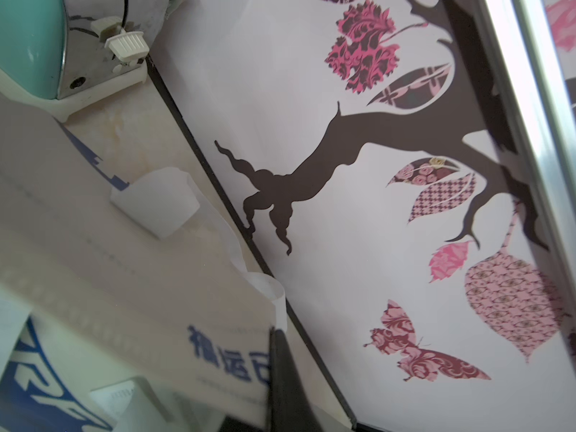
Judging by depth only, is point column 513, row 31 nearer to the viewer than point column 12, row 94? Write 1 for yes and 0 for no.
1
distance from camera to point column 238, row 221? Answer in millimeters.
517
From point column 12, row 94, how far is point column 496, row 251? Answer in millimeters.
600
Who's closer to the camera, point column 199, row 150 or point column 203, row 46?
point column 203, row 46
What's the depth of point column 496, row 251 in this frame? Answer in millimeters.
329
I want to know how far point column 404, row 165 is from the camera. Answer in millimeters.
329
